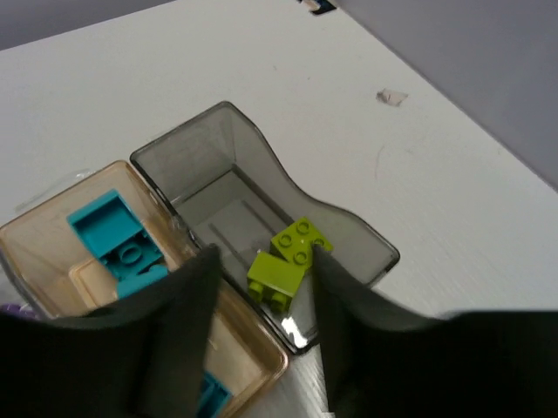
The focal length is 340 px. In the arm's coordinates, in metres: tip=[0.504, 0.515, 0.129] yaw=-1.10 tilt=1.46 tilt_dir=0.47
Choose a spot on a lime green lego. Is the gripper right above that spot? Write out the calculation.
Lime green lego: pixel (274, 279)
Going straight down, the gripper lands at: (264, 308)
Error right in the image ≈ 0.005 m
Error up in the image ≈ 0.013 m
Image right, in the arm's axes = (cos(yaw), sin(yaw)) = (cos(-1.10), sin(-1.10)) = (0.454, -0.891)
Image up, in the arm's axes = (-sin(yaw), cos(yaw)) = (0.891, 0.454)
Move = error right · image right + error up · image up = 0.005 · (0.454, -0.891) + 0.013 · (0.891, 0.454) = (0.014, 0.001) m
Goal = tip + move = (0.504, 0.515) + (0.014, 0.001) = (0.518, 0.516) m
Distance to move = √(0.014² + 0.001²) = 0.014 m
Lined up (within 0.02 m)? 0.014 < 0.02, so yes
